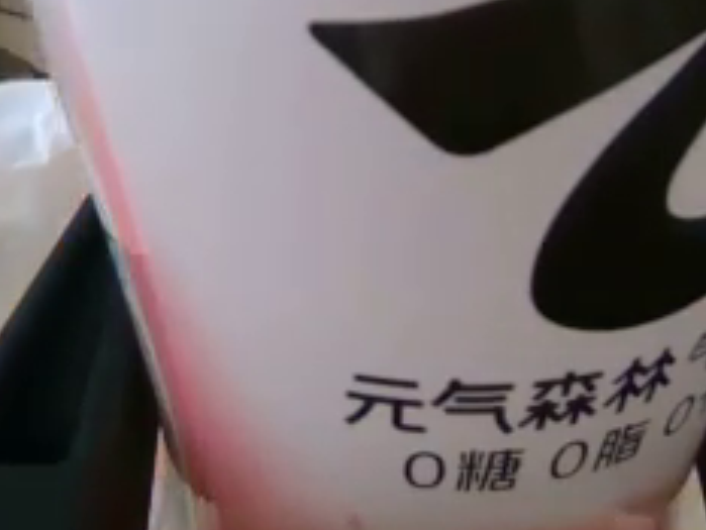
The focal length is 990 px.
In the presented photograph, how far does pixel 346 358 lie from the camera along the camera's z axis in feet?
0.227

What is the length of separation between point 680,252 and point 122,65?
0.037 meters

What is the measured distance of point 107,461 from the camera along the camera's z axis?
0.083 meters

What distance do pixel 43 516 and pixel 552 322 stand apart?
4.1cm

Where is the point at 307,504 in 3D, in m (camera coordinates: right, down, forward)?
(-0.004, 0.020, 0.083)

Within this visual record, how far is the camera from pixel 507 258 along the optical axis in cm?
6.2

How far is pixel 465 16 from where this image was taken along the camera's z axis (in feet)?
0.164

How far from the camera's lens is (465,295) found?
0.064 m

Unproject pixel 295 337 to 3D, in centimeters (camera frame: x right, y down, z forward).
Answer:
(-0.4, 0.5, 6.9)

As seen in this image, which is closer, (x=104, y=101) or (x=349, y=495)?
(x=104, y=101)

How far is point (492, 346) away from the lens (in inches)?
2.66

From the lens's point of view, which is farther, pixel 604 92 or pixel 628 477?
pixel 628 477

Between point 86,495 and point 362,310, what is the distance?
0.097ft

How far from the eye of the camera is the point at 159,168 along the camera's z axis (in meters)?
0.062

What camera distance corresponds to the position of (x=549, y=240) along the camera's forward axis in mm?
61

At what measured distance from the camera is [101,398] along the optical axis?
87 millimetres

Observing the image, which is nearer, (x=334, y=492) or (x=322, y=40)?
(x=322, y=40)

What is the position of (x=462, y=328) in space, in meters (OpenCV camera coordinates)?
(0.007, 0.004, 0.066)
